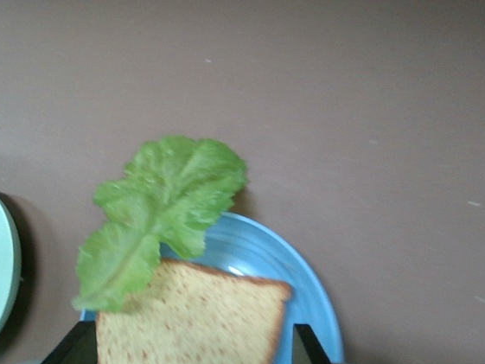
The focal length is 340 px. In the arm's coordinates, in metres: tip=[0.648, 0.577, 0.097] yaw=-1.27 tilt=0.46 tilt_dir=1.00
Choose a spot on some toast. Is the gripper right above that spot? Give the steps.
Toast: pixel (191, 347)
Going straight down, the gripper lands at: (233, 318)
Gap right in the image ~ -0.030 m
Gap up in the image ~ -0.020 m
Image right, in the arm's axes = (cos(yaw), sin(yaw)) = (cos(-1.27), sin(-1.27)) = (0.296, -0.955)
Image up, in the arm's axes = (-sin(yaw), cos(yaw)) = (0.955, 0.296)
Move = gap right * image right + gap up * image up = -0.030 * (0.296, -0.955) + (-0.020) * (0.955, 0.296) = (-0.028, 0.023) m
New position = tip + move = (0.648, 0.577) + (-0.028, 0.023) = (0.620, 0.600) m
Length of the move = sqrt((-0.028)**2 + 0.023**2) = 0.036 m
Lined up (within 0.02 m)? 0.036 >= 0.02, so no
